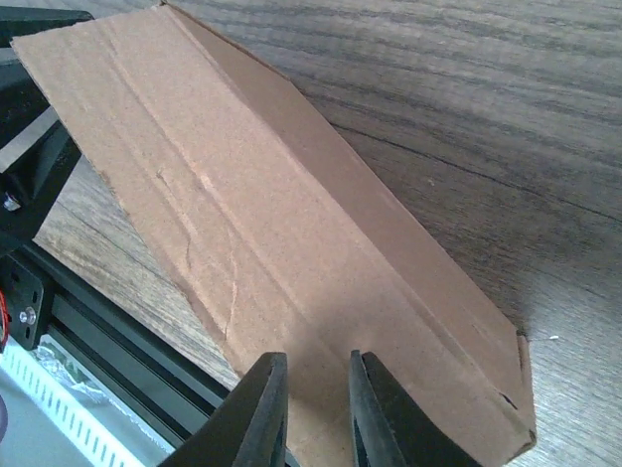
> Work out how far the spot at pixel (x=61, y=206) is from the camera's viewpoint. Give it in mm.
approx. 329 mm
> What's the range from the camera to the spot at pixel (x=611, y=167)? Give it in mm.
approx. 154 mm
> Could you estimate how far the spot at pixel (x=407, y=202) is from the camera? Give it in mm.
approx. 192 mm
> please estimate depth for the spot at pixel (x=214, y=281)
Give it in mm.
approx. 108 mm
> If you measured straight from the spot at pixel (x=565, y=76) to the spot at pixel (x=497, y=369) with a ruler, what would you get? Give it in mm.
approx. 127 mm
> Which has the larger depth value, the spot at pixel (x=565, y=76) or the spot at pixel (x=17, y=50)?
the spot at pixel (x=565, y=76)
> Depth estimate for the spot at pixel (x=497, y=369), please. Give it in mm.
approx. 112 mm
